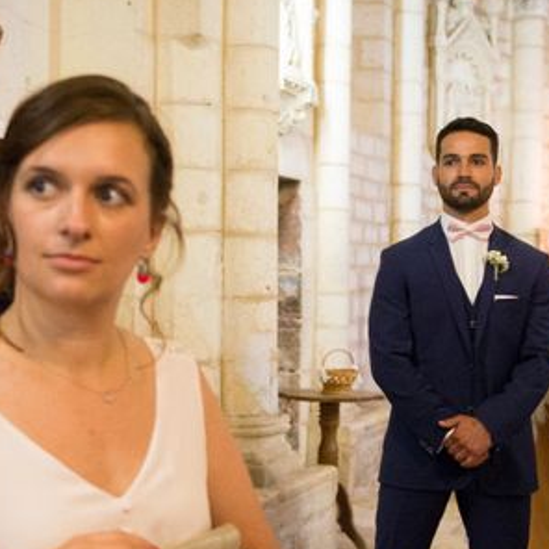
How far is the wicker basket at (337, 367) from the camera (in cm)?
632.8
